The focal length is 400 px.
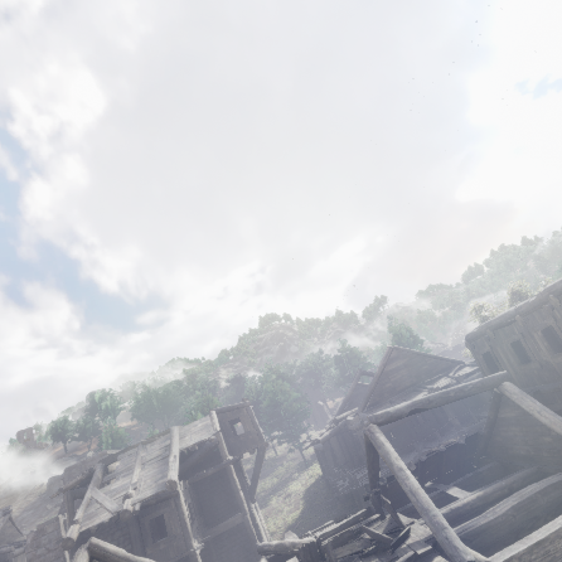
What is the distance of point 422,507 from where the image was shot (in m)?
10.3

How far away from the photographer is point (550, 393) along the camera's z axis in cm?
1531

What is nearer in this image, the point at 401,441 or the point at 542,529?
the point at 542,529

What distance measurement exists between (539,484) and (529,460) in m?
2.64

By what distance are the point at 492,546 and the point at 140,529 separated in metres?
16.3

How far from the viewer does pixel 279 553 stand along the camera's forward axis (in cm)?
1594

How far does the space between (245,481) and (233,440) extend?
11.8ft

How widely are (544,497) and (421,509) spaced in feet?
11.3

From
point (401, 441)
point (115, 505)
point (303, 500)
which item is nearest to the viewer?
point (115, 505)

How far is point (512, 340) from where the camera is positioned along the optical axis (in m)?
16.2

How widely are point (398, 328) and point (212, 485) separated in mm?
28607

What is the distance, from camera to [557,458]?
39.3 feet

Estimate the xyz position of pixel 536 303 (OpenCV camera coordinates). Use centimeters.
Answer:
(913, 76, 1413)

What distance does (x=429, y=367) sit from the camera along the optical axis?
28424 mm

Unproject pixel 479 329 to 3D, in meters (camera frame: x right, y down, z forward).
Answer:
(9.00, 2.15, 18.09)

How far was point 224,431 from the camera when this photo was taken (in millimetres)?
26671

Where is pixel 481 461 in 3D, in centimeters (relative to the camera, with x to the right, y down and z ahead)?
(808, 717, 1648)

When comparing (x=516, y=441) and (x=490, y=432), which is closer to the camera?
(x=516, y=441)

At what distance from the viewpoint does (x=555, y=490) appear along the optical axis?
10755 mm

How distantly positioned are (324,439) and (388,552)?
19749 millimetres

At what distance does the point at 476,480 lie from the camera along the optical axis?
48.2ft

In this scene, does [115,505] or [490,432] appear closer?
[490,432]

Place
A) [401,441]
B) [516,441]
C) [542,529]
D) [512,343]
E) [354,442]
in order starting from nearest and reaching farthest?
1. [542,529]
2. [516,441]
3. [512,343]
4. [401,441]
5. [354,442]
